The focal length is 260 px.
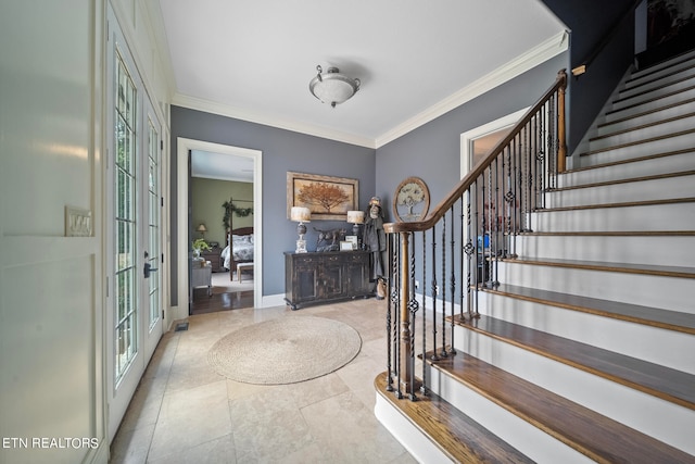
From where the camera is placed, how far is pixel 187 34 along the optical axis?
230cm

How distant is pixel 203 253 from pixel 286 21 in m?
6.49

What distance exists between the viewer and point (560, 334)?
1.39 m

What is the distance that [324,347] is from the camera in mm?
2445

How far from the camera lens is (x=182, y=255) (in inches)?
128

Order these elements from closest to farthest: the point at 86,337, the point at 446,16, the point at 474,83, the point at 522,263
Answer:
1. the point at 86,337
2. the point at 522,263
3. the point at 446,16
4. the point at 474,83

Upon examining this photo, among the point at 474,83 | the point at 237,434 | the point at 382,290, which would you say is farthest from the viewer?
the point at 382,290

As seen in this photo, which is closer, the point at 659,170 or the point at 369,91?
the point at 659,170

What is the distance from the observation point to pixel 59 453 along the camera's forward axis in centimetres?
88

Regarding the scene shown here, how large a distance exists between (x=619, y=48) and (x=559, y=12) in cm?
136

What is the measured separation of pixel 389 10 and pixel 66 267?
102 inches

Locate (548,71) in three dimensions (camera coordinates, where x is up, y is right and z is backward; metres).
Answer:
(1.57, 1.97, -2.51)

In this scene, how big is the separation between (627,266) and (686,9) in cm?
393

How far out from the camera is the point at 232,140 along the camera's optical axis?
11.7 ft

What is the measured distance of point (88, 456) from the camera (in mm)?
1064

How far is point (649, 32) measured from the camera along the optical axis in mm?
3014

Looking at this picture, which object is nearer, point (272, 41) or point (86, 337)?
point (86, 337)

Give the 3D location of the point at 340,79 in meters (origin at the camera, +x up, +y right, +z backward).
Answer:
(1.59, -0.07, -2.68)

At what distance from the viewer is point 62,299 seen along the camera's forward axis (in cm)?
91

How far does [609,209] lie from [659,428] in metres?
1.38

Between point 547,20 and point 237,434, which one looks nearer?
point 237,434

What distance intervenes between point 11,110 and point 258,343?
232 centimetres

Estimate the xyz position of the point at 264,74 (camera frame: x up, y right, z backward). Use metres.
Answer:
(1.75, -0.92, -2.84)
